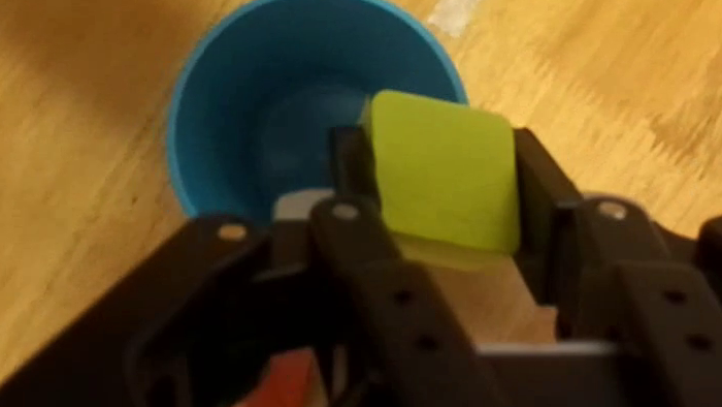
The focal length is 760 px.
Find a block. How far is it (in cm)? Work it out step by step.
Pixel: (442, 143)
Edges: (436, 100), (449, 265)
Size in pixels = sqrt((449 - 436)^2 + (265 - 100)^2) = 166 px
True size: about 3.5 cm
Distance from the camera = focal length * true size / size in pixels = 760 * 3.5 / 166 = 16.0 cm
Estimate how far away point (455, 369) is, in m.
0.08
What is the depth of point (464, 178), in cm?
15.2
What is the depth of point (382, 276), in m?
0.10
